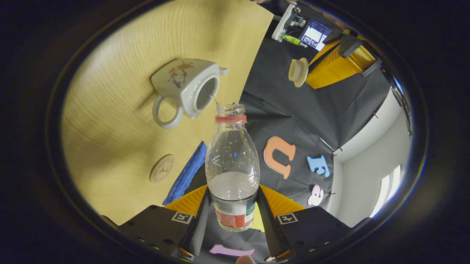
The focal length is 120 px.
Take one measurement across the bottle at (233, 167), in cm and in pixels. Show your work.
Real span ≈ 5.5 cm
Edges: (205, 167), (259, 167)
Span in pixels = 259 - 205 = 54 px
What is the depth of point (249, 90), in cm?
102.8
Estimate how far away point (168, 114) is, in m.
0.221
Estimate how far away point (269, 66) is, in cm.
84.5
